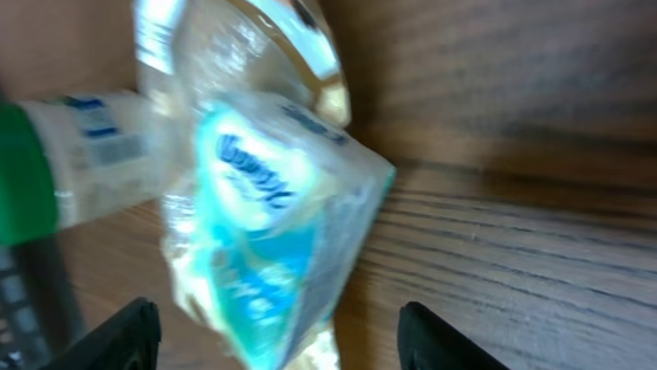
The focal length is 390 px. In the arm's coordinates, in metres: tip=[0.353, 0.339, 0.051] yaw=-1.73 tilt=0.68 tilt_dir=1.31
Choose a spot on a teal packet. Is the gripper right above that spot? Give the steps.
Teal packet: pixel (268, 228)
Going straight down, the gripper lands at: (311, 298)
Error right in the picture ≈ -0.010 m
Error up in the picture ≈ 0.020 m
Picture right, in the arm's axes = (cos(yaw), sin(yaw)) = (cos(-1.73), sin(-1.73)) = (-0.159, -0.987)
Picture up, in the arm's axes = (-sin(yaw), cos(yaw)) = (0.987, -0.159)
Move = error right × picture right + error up × picture up = -0.010 × (-0.159, -0.987) + 0.020 × (0.987, -0.159) = (0.021, 0.007) m
Goal = tip + move = (0.353, 0.339) + (0.021, 0.007) = (0.374, 0.346) m
Distance to move = √(0.021² + 0.007²) = 0.022 m
Lined up (within 0.02 m)? 0.022 ≥ 0.02, so no
